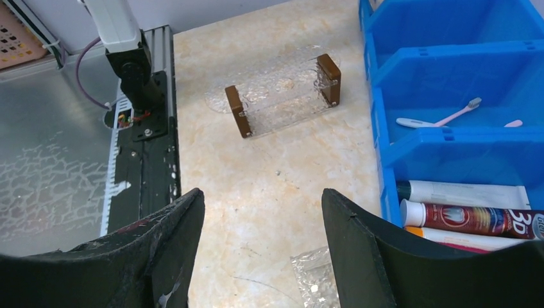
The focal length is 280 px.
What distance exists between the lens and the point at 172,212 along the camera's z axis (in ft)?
0.343

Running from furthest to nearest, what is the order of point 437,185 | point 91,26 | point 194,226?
point 91,26 → point 437,185 → point 194,226

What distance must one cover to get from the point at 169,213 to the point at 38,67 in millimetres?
912

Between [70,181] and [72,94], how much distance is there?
270mm

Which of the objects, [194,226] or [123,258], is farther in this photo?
[194,226]

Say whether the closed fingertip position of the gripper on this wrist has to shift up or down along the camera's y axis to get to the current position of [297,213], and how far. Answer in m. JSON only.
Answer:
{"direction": "down", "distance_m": 0.066}

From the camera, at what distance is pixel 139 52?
1.539ft

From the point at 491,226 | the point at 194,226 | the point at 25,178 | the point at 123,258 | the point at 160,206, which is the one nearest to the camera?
the point at 123,258

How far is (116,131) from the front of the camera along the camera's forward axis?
561 millimetres

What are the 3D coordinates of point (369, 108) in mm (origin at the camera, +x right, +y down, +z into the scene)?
(176, -87, 501)

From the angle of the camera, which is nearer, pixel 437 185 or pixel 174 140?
pixel 437 185

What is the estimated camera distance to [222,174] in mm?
472

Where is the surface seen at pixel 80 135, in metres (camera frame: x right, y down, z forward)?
(-0.398, -0.042, 0.571)

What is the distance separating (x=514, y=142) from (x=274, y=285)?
0.328 meters

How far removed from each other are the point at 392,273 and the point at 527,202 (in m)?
0.425

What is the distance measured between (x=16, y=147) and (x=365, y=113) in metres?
0.715

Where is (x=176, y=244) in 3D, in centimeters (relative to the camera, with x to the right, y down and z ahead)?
(-3.5, 3.3, 10.2)

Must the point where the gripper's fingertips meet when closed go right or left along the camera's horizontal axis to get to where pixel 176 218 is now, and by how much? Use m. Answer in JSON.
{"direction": "left", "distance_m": 0.032}

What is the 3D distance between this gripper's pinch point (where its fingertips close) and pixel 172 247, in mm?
60

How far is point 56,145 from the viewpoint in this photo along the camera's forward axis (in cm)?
56.4

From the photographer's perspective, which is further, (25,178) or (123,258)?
(25,178)

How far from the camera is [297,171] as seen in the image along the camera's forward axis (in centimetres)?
45.2

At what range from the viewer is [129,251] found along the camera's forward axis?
0.229 feet

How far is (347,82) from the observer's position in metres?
0.544

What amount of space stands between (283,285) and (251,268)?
4.9 centimetres

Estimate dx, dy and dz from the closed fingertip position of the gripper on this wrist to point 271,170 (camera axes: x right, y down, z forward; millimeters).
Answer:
(2, 3, 312)

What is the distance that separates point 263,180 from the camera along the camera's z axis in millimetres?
452
